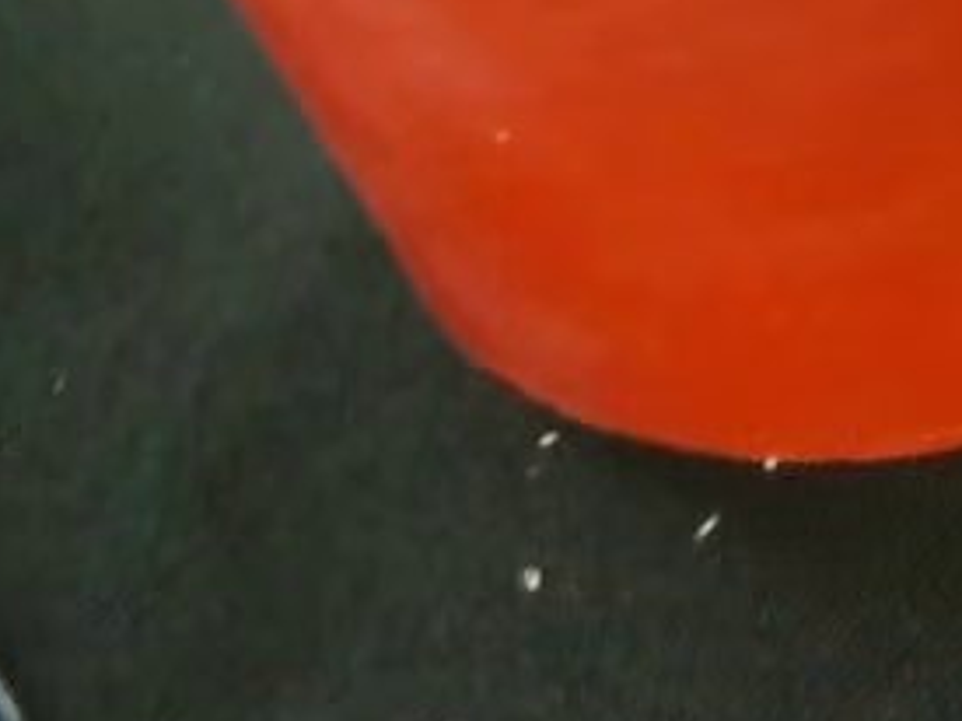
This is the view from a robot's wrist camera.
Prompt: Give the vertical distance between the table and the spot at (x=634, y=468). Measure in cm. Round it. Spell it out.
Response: Zero centimetres.

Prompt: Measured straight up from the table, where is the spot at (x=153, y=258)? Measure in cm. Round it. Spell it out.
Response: Zero centimetres.

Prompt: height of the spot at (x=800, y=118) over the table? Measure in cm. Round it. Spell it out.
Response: Three centimetres.

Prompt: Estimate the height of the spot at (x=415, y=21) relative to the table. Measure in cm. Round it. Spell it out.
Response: Four centimetres.

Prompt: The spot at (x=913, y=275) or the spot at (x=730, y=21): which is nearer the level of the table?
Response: The spot at (x=913, y=275).

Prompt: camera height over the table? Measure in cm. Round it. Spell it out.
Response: Eleven centimetres.

